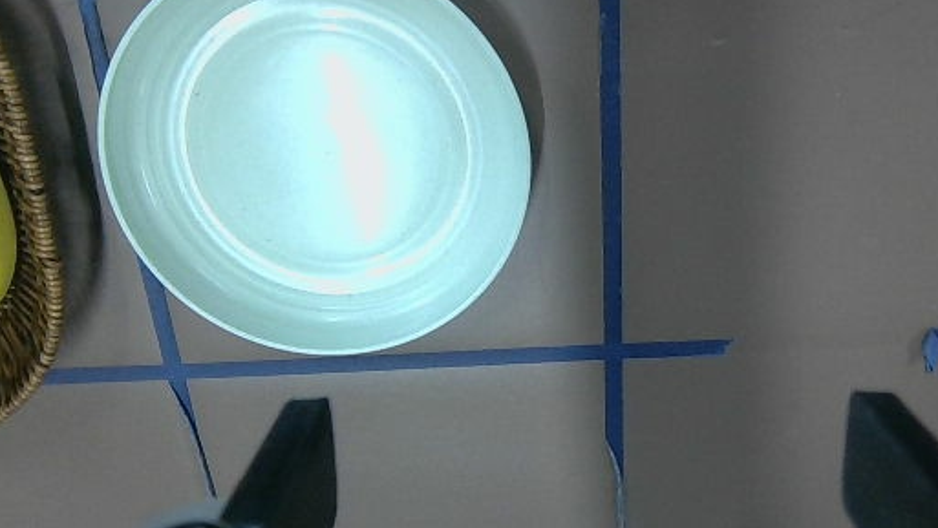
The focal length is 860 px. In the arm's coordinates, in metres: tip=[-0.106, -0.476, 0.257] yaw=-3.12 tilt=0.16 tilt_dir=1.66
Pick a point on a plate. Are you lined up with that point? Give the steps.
Plate: at (315, 136)
Going straight down, the gripper lands at: (555, 90)
Error right in the picture ≈ -0.114 m
Error up in the picture ≈ -0.019 m
Picture right, in the arm's axes = (cos(yaw), sin(yaw)) = (cos(-3.12), sin(-3.12)) = (-1.000, -0.022)
Picture up, in the arm's axes = (-sin(yaw), cos(yaw)) = (0.022, -1.000)
Move = error right × picture right + error up × picture up = -0.114 × (-1.000, -0.022) + (-0.019) × (0.022, -1.000) = (0.114, 0.022) m
New position = tip + move = (-0.106, -0.476) + (0.114, 0.022) = (0.008, -0.454) m
Distance to move = √(0.114² + 0.022²) = 0.116 m
Lined up (within 0.02 m)? 0.116 ≥ 0.02, so no
